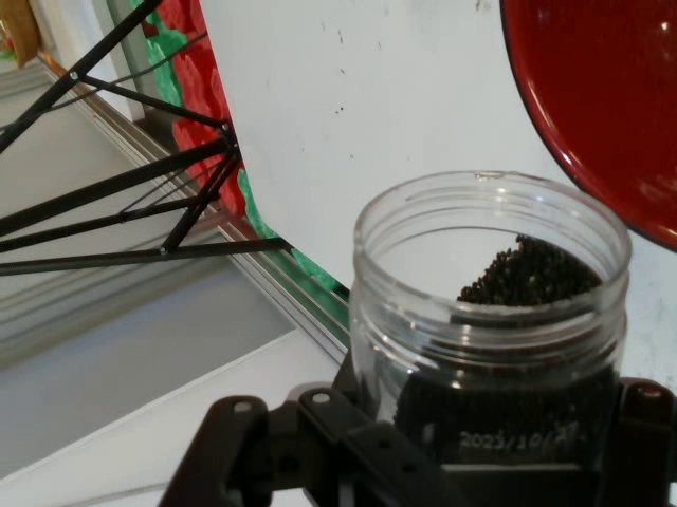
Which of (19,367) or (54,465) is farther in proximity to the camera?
(19,367)

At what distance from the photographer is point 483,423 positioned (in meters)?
0.128

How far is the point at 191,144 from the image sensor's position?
117.2 cm

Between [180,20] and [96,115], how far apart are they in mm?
1067

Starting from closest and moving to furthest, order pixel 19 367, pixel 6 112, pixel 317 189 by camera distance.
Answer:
pixel 317 189, pixel 19 367, pixel 6 112

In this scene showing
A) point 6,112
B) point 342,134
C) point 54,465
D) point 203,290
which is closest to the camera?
point 342,134

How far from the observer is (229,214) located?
112.6 cm

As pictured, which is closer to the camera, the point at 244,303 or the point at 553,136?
the point at 553,136

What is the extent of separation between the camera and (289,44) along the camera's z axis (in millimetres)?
538

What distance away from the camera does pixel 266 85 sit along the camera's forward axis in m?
0.615

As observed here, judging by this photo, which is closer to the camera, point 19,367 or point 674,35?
point 674,35

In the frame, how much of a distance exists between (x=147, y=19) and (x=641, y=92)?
1.013 meters

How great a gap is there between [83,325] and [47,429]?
21.7cm

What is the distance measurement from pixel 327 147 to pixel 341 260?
0.129m

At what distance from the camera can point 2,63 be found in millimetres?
2618

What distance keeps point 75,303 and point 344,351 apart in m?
0.499

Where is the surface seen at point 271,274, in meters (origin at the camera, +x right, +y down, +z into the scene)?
(-0.102, 0.030, 0.964)

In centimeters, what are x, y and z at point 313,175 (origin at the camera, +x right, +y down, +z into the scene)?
(-2.4, -7.5, 60.8)

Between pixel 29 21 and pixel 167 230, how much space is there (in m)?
0.985

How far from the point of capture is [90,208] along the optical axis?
1362mm

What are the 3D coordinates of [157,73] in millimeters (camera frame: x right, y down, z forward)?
(-331, -330, 1173)

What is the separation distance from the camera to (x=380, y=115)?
1.505 ft

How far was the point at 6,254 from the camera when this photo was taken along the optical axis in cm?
118.3
